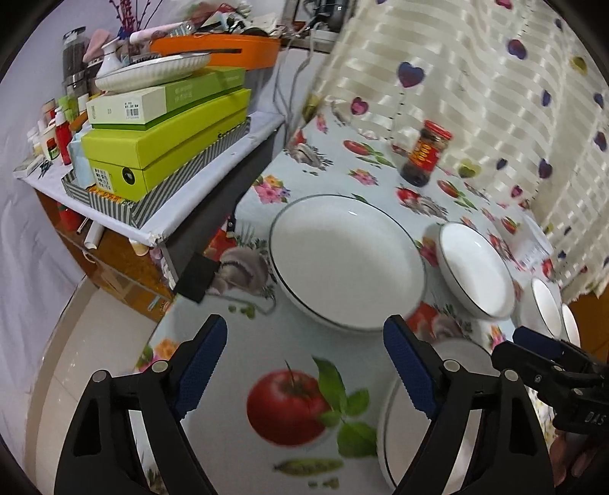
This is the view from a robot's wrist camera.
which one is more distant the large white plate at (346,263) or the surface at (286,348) the large white plate at (346,263)
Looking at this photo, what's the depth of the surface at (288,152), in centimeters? 35.6 cm
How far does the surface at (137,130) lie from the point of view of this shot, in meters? 0.191 m
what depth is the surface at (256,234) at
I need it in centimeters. 26.3 cm
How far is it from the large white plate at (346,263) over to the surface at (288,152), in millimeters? 214 mm
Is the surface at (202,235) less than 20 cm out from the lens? no
